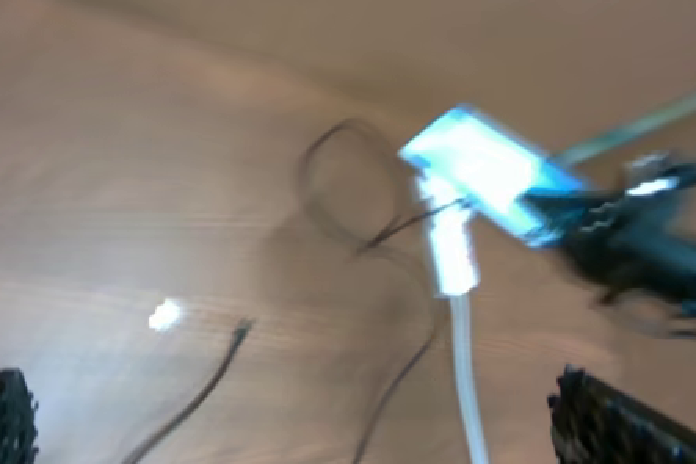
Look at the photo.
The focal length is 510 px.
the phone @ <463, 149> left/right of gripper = right
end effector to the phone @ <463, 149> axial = 0.391 metres
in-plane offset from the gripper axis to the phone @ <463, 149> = 0.171 metres to the right, 0.080 metres down
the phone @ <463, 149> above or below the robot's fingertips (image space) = above
